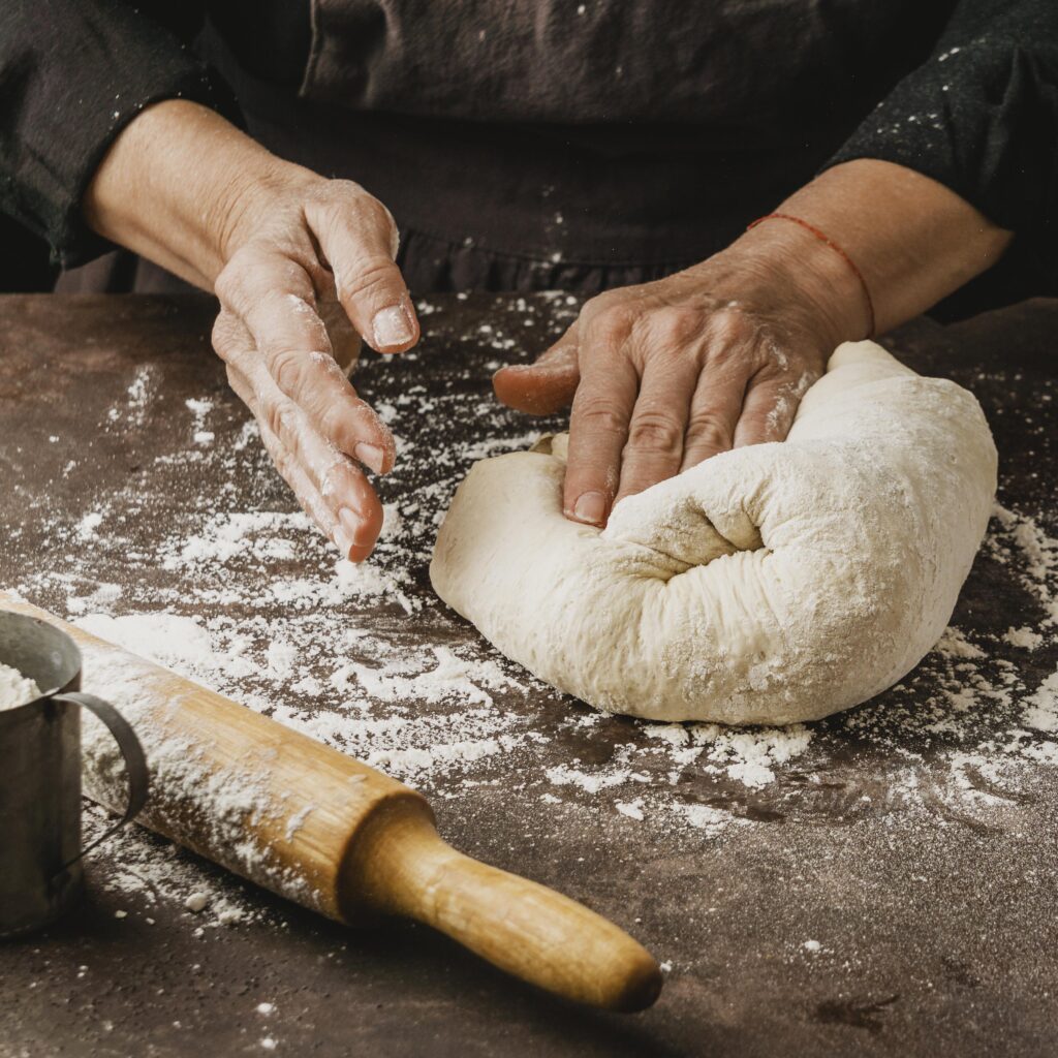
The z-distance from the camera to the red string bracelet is 0.882 meters.
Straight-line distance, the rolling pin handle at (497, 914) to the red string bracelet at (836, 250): 0.423 meters.
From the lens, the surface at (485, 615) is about 0.735 meters away.
